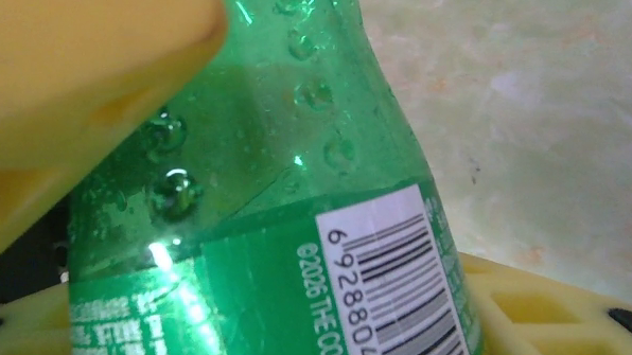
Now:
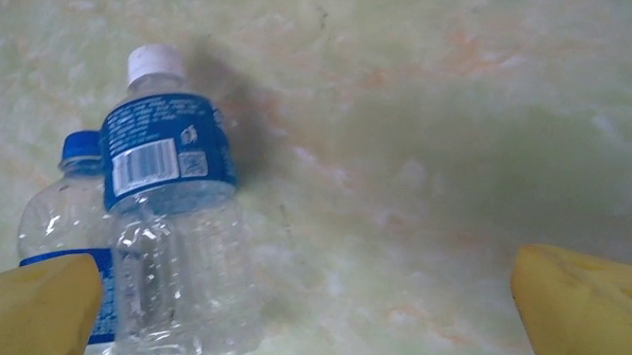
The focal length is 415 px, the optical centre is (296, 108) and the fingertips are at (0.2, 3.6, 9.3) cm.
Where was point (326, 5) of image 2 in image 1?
[479, 158]
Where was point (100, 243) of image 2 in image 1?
out of view
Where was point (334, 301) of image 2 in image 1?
out of view
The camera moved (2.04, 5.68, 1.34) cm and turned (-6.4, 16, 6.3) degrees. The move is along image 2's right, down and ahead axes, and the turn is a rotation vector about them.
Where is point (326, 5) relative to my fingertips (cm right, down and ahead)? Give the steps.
Same point in image 1: (479, 158)
Lens distortion: small
Without the rotation = (479, 158) rotated by (6.4, -16, -6.3) degrees = (354, 97)
Parallax in y = 97 − 5 = 92 px
Pixels from centre = 97 − 108 = -11 px
Depth = (focal length × move down − pixels from centre × move ahead) ÷ parallax = (415 × 5.68 − (-11) × 1.34) ÷ 92 = (2357.2 − (-14.74)) ÷ 92 = 2371.94 ÷ 92 = 25.8 cm
Right of the camera = (x − centre x) × depth ÷ focal length = (326 − 296) × 25.8 ÷ 415 = 1.9 cm
Down from the camera = (y − centre y) × depth ÷ focal length = (5 − 108) × 25.8 ÷ 415 = -6.4 cm
Offset = (right, down, depth) − fingertips = (1.9, -6.4, 25.8) − (0.2, 3.6, 9.3) = (1.7, -10.0, 16.5) cm
Between the fingers? no
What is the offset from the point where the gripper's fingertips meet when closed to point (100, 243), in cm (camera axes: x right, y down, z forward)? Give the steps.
Same point in image 1: out of view, so can't triangulate
Depth ≈ 19.8 cm
Right of the camera ≈ -9.5 cm
Down from the camera ≈ 6.5 cm
Offset = (right, down, depth) − fingertips = (-9.5, 6.5, 19.8) − (0.2, 3.6, 9.3) = (-9.7, 2.9, 10.5) cm
Between the fingers? no
